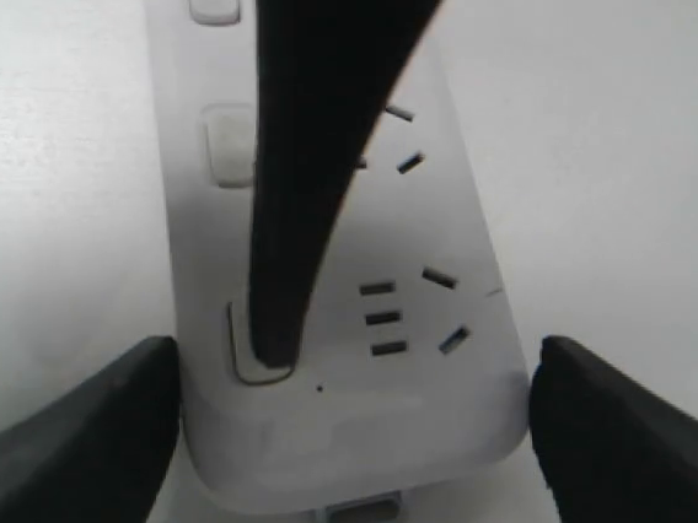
the end switch at column 240, row 365 camera range - 4.4 in
the surface at column 21, row 364 range from camera - 5.3 in
foreground pick, the surface at column 579, row 145 vs the surface at column 251, row 387 - the surface at column 251, row 387
estimated depth of the power strip at column 369, row 408 - 4.5 in
